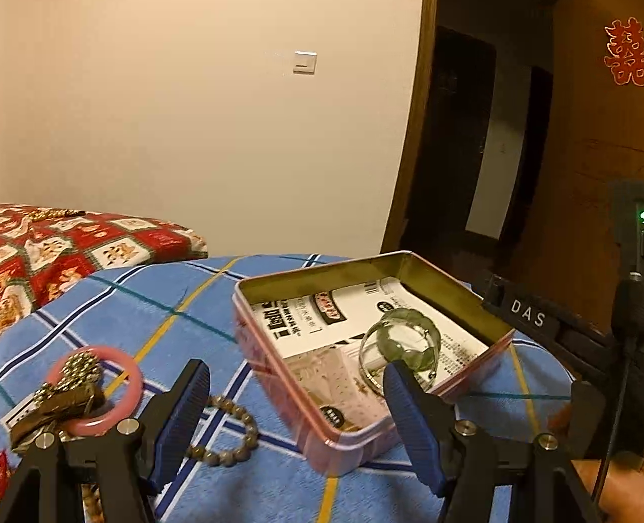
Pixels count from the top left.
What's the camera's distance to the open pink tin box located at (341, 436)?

Approximately 0.127 metres.

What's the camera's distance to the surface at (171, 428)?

Approximately 0.069 metres.

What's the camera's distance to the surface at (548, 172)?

Approximately 1.212 metres.

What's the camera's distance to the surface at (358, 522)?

Approximately 0.119 metres.

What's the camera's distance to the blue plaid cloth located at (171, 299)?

Approximately 0.255 metres.

